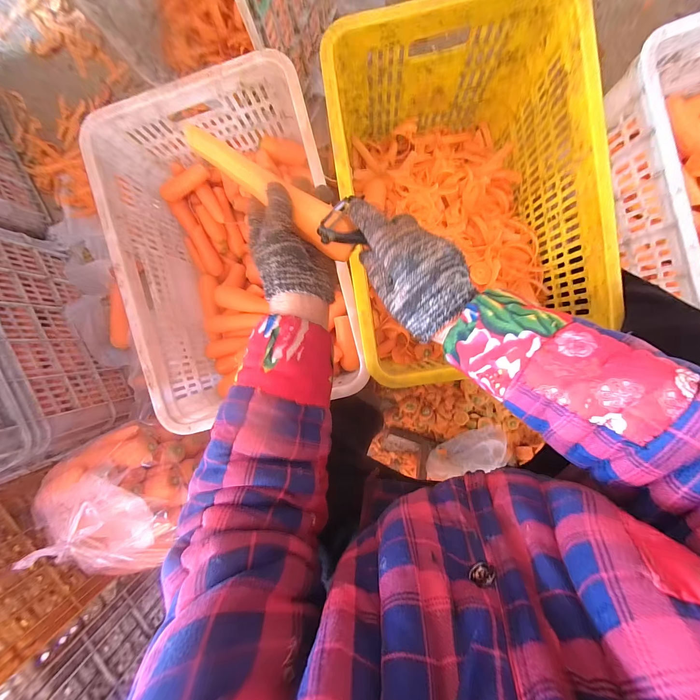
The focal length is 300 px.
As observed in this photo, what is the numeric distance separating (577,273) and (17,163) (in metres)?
1.334

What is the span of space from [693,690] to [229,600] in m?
0.202

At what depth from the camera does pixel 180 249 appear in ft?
2.128

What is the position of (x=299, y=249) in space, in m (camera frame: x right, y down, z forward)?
(-0.045, -0.089, 0.261)

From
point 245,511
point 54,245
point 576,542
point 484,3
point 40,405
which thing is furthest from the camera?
point 54,245

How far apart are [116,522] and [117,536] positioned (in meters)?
0.026

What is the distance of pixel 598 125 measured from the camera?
1.286ft

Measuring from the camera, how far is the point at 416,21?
417 millimetres

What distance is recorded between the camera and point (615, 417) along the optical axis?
0.196 m

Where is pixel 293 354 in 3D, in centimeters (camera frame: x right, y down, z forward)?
(-4.9, 0.4, 25.5)

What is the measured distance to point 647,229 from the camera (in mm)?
487

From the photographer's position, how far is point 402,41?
444 millimetres

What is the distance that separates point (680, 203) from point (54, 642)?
1.158 meters

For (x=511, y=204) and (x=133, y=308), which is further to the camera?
(x=511, y=204)

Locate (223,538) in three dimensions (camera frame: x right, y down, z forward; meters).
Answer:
(-0.089, 0.132, 0.207)

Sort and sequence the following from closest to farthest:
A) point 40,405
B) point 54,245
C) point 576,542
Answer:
point 576,542 < point 40,405 < point 54,245

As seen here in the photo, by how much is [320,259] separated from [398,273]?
8.9 cm

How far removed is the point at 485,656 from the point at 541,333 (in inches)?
7.47

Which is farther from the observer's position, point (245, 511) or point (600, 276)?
point (600, 276)

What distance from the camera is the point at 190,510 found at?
0.240m

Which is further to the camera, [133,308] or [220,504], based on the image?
[133,308]

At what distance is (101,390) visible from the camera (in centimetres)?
70.0

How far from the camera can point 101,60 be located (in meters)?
0.756
